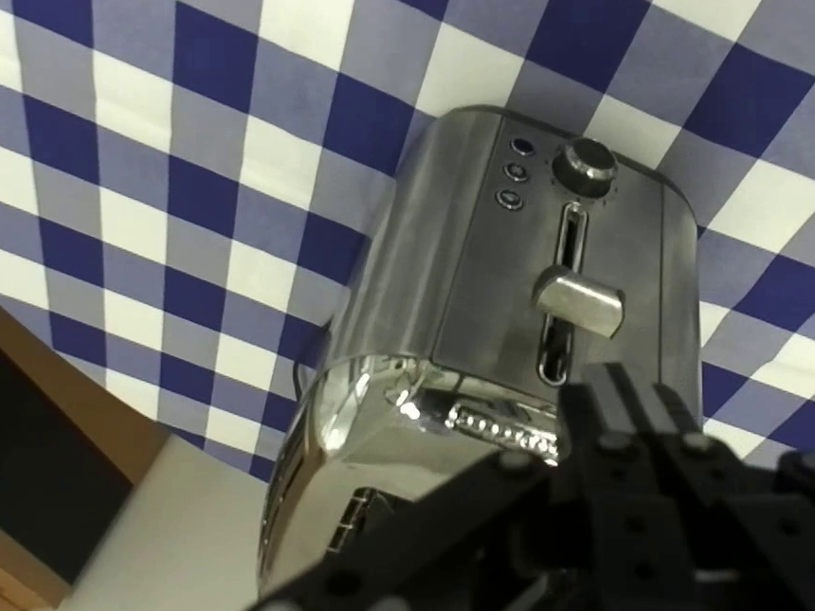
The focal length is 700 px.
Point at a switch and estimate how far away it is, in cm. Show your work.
Pixel: (578, 302)
Endpoints: (537, 284), (623, 318)
Size in the image = sqrt((623 - 537)^2 + (318 - 284)^2) = 92 px
Real size ≈ 3.2 cm
Depth = focal length * real size / size in the image = 700 * 3.2 / 92 = 24.3 cm
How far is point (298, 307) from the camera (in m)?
0.444
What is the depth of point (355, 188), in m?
0.376
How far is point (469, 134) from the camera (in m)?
0.300
